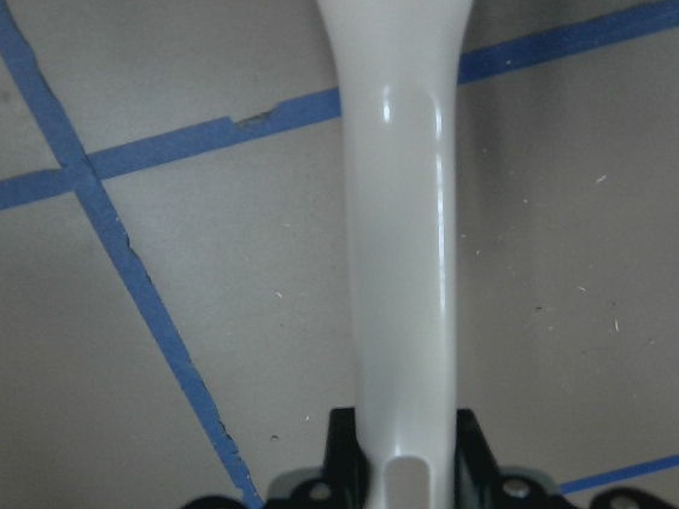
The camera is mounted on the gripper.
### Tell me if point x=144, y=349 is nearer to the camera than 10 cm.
no

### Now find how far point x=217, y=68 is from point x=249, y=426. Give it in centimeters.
16.1

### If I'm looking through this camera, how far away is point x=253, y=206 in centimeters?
20.5

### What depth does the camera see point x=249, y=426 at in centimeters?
26.2

